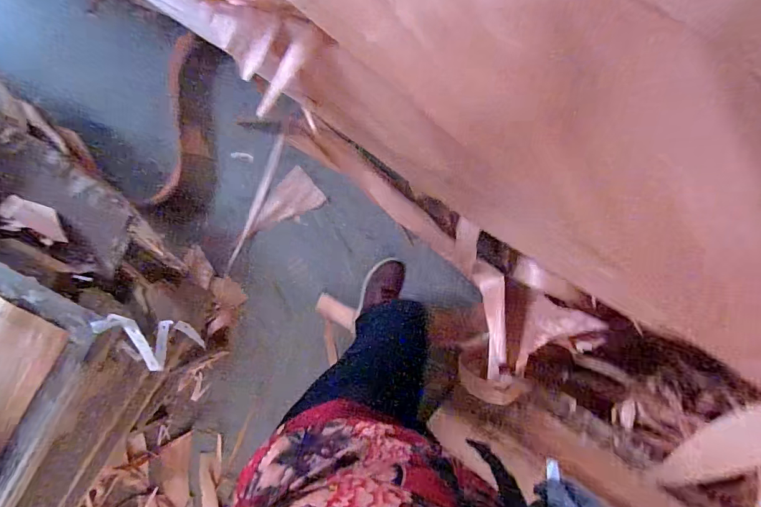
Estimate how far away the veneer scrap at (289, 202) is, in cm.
118.3
